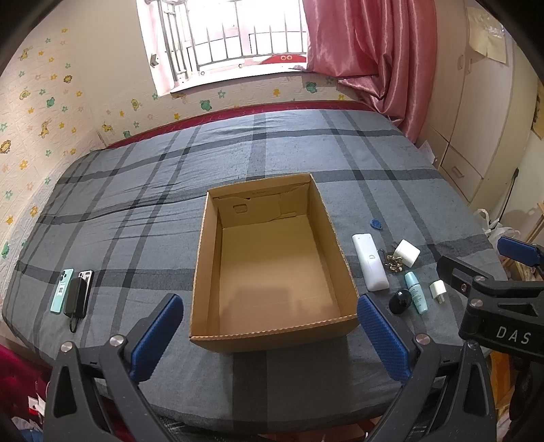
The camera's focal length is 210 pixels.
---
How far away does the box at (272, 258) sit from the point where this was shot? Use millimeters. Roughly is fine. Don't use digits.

four hundred twenty-six millimetres

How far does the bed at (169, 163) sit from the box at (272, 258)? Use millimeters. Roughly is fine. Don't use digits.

six hundred eleven millimetres

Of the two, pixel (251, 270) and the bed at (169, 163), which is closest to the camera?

pixel (251, 270)

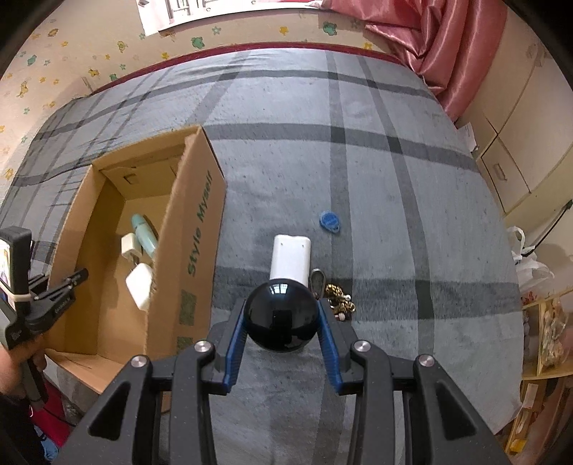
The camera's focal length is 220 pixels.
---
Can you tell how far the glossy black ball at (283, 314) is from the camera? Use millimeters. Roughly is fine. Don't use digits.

ninety-four millimetres

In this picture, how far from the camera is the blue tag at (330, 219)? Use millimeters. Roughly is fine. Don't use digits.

two hundred ninety millimetres

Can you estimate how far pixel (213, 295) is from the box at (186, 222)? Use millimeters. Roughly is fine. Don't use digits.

one hundred two millimetres

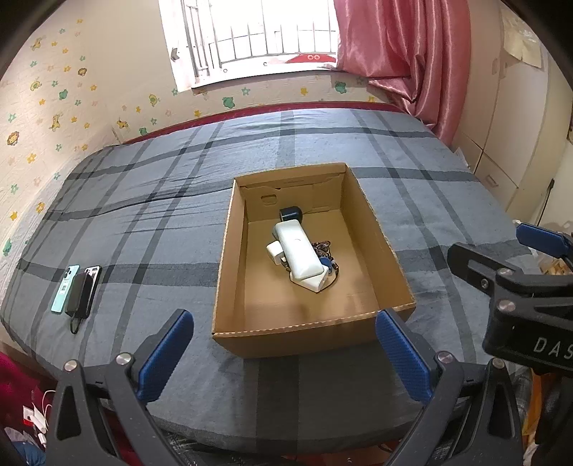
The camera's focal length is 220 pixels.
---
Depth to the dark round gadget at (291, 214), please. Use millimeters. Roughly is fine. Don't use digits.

four hundred twenty-four millimetres

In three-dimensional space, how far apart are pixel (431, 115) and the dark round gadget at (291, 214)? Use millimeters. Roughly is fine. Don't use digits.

one thousand two hundred sixty-nine millimetres

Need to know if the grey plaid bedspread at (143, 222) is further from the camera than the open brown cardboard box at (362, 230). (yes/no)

yes

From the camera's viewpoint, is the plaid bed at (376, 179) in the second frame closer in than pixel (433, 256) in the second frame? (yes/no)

no

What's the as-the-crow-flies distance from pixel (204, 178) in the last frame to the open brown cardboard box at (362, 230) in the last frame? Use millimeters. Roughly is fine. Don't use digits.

four hundred ninety-two millimetres

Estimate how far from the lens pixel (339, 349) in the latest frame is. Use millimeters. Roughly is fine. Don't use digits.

two hundred eighty-one millimetres

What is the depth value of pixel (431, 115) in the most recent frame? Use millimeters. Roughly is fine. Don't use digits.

nine hundred thirty-six millimetres

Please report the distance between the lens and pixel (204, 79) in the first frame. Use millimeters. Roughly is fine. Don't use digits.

one thousand one hundred thirty-eight millimetres

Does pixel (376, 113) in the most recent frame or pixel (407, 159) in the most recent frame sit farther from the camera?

pixel (376, 113) in the most recent frame

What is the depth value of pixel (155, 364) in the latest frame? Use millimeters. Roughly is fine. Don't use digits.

sixty-seven millimetres

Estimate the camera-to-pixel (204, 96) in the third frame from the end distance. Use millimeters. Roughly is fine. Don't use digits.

one thousand one hundred six millimetres

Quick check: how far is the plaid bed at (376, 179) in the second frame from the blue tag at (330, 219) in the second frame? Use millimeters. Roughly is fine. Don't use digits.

one hundred seventeen millimetres

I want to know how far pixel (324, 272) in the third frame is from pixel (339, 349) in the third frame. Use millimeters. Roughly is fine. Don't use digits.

one hundred twenty-one millimetres

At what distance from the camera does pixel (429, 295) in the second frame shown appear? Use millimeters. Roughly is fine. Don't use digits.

two hundred forty millimetres

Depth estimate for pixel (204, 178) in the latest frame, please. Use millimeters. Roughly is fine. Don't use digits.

six hundred twenty-four millimetres

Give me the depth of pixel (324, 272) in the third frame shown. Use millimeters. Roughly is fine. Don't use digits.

three hundred forty-three millimetres

